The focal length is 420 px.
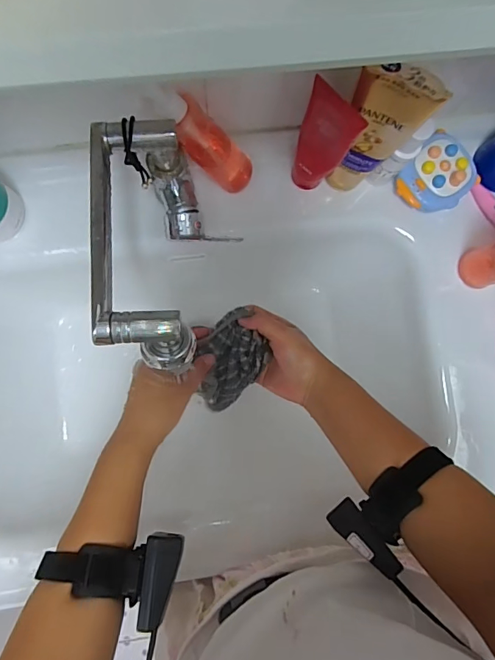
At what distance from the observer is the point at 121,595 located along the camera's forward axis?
0.338m

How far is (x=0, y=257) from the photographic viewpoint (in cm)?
51.0

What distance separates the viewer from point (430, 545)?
0.329 m

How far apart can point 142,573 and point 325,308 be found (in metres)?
0.406

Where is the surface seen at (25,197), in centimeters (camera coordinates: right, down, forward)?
(-26.2, -15.5, 49.9)

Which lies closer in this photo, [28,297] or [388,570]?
[388,570]

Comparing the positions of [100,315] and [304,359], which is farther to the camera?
[304,359]

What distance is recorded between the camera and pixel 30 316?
55.3cm

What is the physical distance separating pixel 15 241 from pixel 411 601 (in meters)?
0.556

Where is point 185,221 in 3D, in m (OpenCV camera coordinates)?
(-0.068, -0.118, 0.460)

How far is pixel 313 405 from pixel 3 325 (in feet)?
1.295

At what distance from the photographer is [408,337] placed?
53.7 centimetres

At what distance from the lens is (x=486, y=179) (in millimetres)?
513

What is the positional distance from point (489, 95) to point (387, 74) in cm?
27.3

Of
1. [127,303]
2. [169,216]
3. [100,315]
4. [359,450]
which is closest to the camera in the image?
[100,315]

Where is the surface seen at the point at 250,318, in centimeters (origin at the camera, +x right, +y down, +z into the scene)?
(0.3, -1.2, 44.0)

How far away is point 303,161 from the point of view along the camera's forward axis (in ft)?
1.528

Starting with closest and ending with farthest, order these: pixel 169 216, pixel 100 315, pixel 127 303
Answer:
1. pixel 100 315
2. pixel 169 216
3. pixel 127 303

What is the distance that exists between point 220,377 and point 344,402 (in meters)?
0.139

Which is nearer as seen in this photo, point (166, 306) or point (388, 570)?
point (388, 570)

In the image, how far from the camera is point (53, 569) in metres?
0.347

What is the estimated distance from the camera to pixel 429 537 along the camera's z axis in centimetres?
32.9

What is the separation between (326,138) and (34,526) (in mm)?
573
